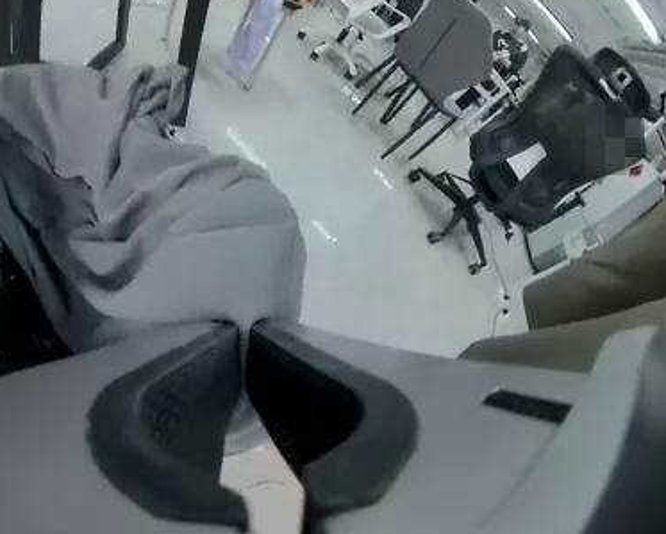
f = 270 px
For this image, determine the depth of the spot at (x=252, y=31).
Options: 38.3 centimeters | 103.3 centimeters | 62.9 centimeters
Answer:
62.9 centimeters
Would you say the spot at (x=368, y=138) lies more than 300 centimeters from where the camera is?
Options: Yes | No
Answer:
No
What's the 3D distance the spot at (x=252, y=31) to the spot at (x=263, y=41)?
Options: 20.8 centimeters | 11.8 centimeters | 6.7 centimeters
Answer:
6.7 centimeters
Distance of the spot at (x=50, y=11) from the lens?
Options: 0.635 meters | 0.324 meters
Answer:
0.324 meters
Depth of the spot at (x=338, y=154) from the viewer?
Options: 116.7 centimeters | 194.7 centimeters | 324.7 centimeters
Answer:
116.7 centimeters
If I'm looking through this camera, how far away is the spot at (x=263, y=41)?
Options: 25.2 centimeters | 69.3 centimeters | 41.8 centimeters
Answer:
69.3 centimeters
